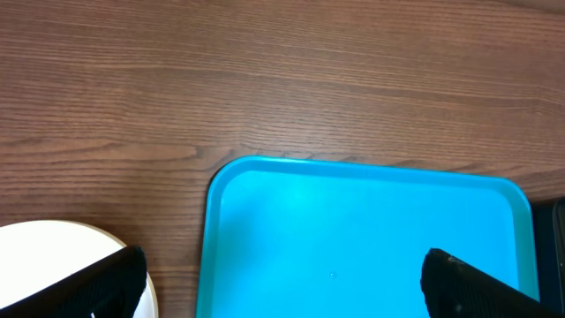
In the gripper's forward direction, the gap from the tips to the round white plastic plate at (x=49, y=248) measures 12.2 centimetres.
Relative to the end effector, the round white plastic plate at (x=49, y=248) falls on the left.
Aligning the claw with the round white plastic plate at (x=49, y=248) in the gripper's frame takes 21.0 centimetres to the left and 11.1 centimetres down.
